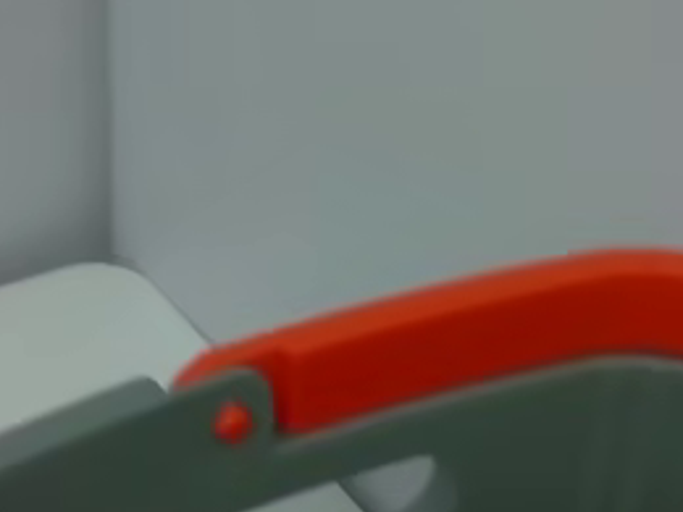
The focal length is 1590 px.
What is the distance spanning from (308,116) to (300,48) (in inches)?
0.94

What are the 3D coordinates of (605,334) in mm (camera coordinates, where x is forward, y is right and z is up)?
(361, 60, -18)

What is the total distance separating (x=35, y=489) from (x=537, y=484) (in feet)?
0.431

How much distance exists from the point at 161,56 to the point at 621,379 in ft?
0.999

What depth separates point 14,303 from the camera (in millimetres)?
659

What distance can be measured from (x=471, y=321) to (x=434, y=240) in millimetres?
152

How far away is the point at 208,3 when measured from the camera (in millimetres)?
570

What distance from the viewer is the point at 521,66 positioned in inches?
17.16

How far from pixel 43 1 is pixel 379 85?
0.610 ft

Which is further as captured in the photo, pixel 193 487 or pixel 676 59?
pixel 676 59

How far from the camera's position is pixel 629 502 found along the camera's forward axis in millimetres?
383

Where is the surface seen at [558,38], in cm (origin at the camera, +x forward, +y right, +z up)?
(42.1, 5.7, 5.8)

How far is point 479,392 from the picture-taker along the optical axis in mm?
356

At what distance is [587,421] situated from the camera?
368 millimetres

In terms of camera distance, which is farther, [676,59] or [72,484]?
[676,59]

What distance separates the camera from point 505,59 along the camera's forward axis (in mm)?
440

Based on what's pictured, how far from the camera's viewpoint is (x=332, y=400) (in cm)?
33.8

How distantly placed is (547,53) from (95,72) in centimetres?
27.9

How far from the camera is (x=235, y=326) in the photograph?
625 mm

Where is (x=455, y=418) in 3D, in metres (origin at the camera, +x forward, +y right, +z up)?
(0.356, 0.025, -0.036)
